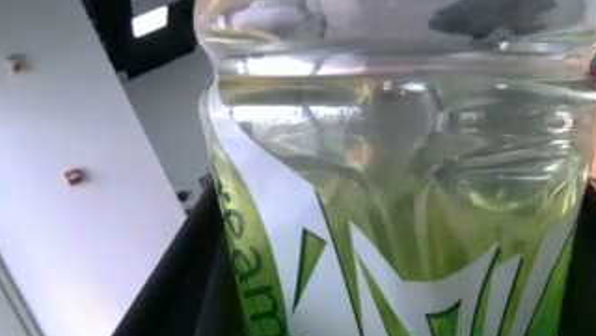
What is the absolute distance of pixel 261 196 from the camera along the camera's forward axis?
0.089 m

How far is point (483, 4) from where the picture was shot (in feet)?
0.266

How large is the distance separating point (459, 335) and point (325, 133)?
1.42 inches

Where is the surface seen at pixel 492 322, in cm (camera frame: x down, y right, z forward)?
(2.3, 2.9, 8.9)

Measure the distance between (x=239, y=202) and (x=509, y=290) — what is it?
4.2cm

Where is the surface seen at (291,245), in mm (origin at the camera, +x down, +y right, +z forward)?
(11, -1, 89)

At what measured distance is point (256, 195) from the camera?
0.090 m

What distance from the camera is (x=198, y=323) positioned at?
88mm

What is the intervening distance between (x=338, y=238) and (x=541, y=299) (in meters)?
0.034

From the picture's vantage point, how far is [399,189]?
0.083 m

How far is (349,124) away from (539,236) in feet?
0.109

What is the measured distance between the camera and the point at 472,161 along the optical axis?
3.28 inches

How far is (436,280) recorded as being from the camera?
0.283ft

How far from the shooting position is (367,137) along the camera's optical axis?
0.082 meters

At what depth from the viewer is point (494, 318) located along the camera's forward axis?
89 millimetres

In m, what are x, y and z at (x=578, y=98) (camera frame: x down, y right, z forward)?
(-0.010, 0.041, 0.086)

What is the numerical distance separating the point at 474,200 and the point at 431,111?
0.014m
